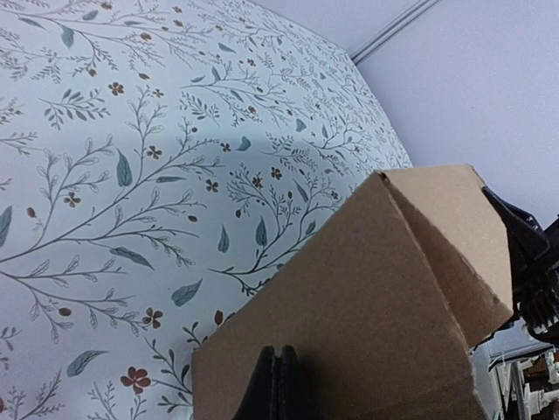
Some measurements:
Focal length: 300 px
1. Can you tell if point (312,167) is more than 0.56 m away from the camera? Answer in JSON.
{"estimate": false}
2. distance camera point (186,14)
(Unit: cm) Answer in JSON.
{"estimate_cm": 36.8}
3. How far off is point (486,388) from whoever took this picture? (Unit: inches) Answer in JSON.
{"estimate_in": 21.8}
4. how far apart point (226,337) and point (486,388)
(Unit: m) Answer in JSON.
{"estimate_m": 0.828}
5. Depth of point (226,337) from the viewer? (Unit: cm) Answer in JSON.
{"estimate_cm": 14.7}
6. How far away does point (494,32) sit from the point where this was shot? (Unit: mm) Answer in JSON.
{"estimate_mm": 567}
